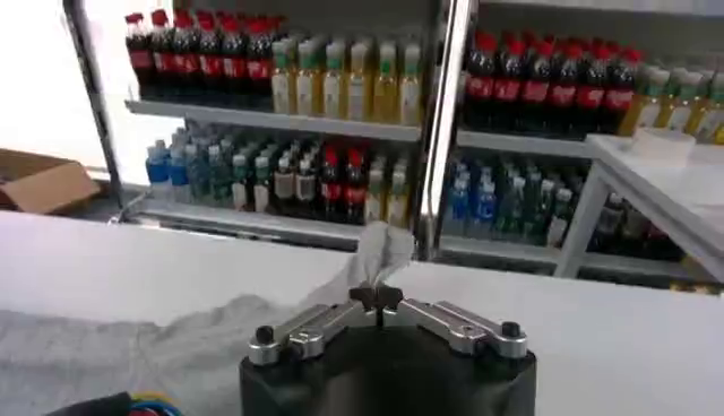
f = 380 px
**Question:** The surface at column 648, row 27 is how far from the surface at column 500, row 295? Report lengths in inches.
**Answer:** Roughly 51.3in.

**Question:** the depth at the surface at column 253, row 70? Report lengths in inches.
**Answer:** Roughly 41.3in.

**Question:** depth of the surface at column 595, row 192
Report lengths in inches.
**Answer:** Roughly 34.2in.

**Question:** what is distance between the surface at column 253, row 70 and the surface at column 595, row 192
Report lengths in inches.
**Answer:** Roughly 37.0in.

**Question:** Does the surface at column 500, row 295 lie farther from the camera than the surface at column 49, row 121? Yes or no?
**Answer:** No.

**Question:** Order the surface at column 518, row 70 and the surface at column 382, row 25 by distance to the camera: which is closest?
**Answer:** The surface at column 518, row 70.

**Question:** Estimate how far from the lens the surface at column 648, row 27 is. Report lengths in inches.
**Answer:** Roughly 45.6in.

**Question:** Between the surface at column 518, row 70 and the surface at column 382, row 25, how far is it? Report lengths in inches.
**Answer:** Roughly 20.7in.

